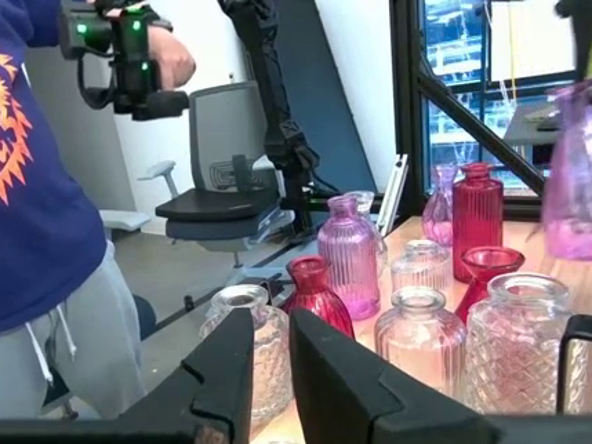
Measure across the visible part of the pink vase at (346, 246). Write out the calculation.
Actual size ~ 13.2 cm
Endpoints: (340, 196), (355, 319)
Apparent size = sqrt((355 - 340)**2 + (319 - 196)**2) = 124 px
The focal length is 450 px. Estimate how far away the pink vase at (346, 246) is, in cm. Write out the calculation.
Depth = focal length * actual size / apparent size = 450 * 13.2 / 124 = 47.9 cm
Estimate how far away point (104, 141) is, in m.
3.605
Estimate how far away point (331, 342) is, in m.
0.083
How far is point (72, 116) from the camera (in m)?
3.536
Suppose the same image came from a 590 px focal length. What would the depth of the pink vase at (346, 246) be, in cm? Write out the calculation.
Depth = focal length * actual size / apparent size = 590 * 13.2 / 124 = 62.8 cm
